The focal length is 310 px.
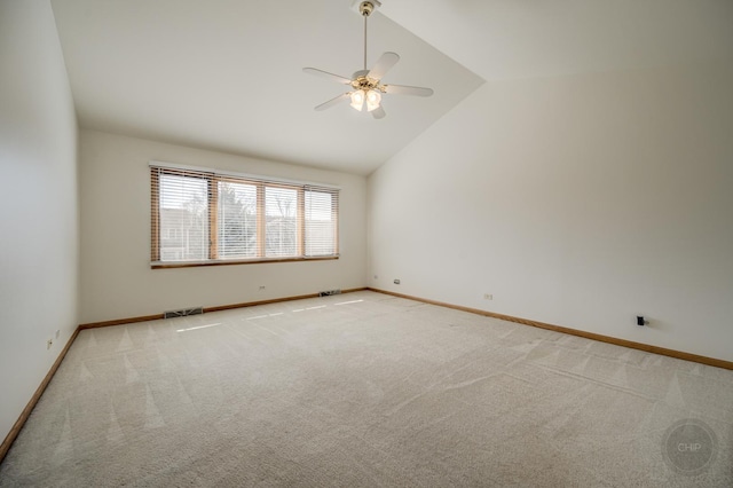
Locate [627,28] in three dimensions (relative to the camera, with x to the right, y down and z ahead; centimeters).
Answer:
(228, -189, 271)

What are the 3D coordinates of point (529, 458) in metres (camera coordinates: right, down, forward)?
(0.88, 1.15, 1.66)

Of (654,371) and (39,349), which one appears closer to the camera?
(39,349)

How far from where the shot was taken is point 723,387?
2.49 metres

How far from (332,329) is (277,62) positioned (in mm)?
3187

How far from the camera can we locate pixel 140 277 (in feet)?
14.0

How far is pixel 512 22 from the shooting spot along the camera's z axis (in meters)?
2.91

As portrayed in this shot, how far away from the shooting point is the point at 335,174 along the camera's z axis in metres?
6.37

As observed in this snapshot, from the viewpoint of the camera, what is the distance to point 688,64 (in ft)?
10.0

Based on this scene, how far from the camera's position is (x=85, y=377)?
261 centimetres

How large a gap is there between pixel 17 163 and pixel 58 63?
1577 millimetres

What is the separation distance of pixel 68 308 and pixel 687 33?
6399 mm

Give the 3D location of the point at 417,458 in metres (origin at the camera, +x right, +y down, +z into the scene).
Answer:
(0.27, 1.15, 1.66)

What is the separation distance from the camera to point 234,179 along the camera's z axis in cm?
509

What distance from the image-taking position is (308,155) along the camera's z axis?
550 cm

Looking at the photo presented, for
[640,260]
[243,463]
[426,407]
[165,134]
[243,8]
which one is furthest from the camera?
[165,134]

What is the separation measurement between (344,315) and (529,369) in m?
2.62

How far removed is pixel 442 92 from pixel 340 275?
12.6 feet

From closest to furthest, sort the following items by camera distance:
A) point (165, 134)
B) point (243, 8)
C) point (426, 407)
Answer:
point (426, 407), point (243, 8), point (165, 134)

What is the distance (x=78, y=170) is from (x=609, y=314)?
6559 millimetres

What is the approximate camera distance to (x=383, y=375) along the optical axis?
2674 millimetres

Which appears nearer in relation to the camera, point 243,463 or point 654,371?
point 243,463

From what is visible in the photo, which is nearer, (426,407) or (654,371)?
(426,407)
